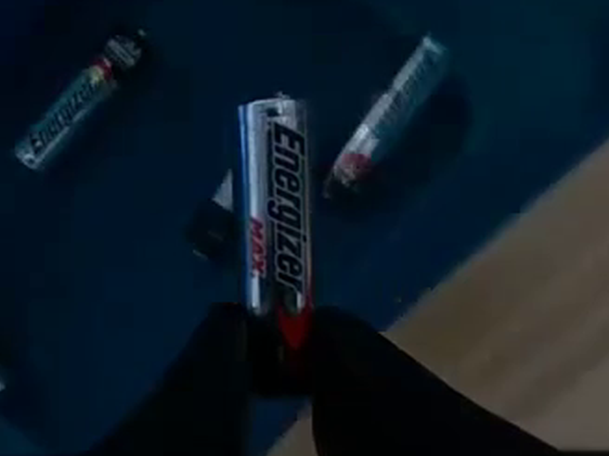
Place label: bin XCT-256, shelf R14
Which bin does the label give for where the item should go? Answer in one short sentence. The item should go in bin XCT-256.
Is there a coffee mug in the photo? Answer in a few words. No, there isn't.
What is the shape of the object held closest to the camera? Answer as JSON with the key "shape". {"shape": "cylinder"}
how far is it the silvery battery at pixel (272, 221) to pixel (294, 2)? 8.7 cm
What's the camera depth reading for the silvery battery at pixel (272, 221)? 9.6 cm
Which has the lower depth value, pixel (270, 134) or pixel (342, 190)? Pixel (270, 134)
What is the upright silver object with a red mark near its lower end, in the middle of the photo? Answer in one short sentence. It is an Energizer Max battery.
